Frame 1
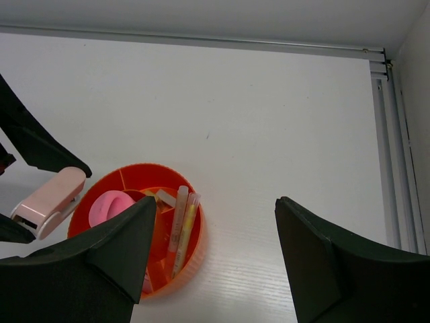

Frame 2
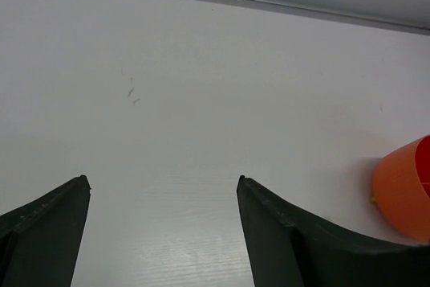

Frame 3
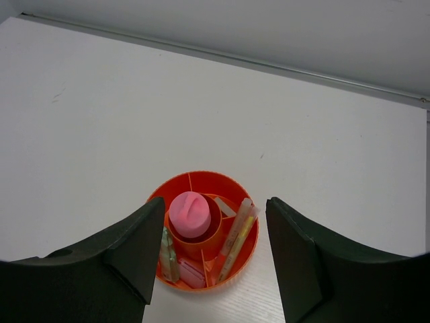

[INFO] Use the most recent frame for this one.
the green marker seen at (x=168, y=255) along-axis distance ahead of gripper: 5 cm
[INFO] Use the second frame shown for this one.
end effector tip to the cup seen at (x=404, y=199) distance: 44 cm
